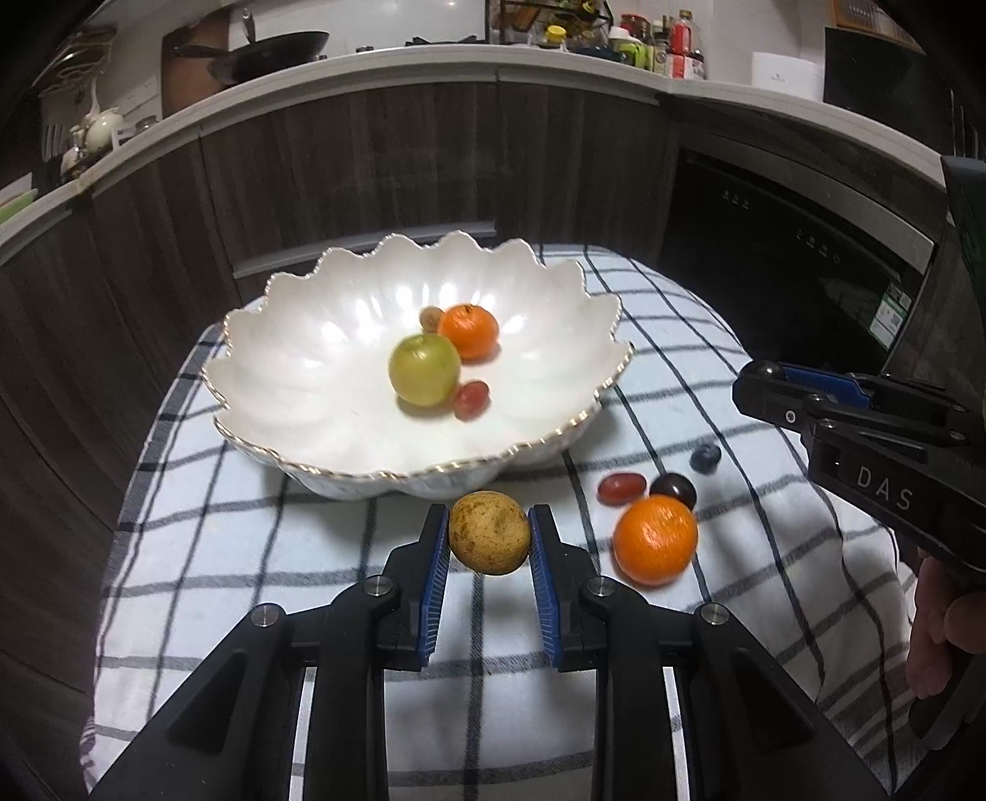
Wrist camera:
Test: the green fruit @ <426, 363> width greater than 80 mm? Answer yes or no.
no
Depth check: which is nearer the camera, the speckled brown fruit @ <487, 524> or the scalloped white bowl @ <299, 382>?
speckled brown fruit
How far apart are the scalloped white bowl @ <299, 382> and the green fruit @ <426, 363> in real space, point to point (mm)? Digits only.
113
Looking at this photo, what's the depth of the green fruit @ <426, 363> (mm)? Digits only.
224
